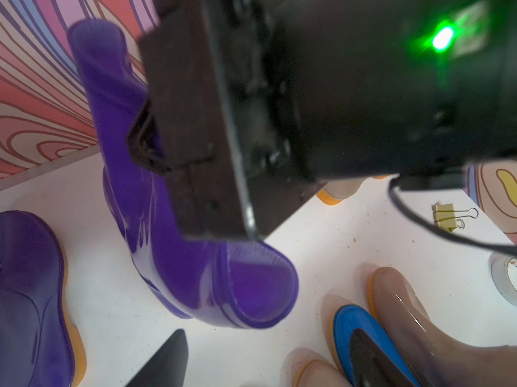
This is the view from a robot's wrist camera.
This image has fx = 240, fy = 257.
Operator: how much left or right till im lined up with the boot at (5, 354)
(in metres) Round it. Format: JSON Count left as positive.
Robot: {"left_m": 0.22}
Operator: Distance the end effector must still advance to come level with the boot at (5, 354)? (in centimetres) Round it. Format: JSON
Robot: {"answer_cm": 6}
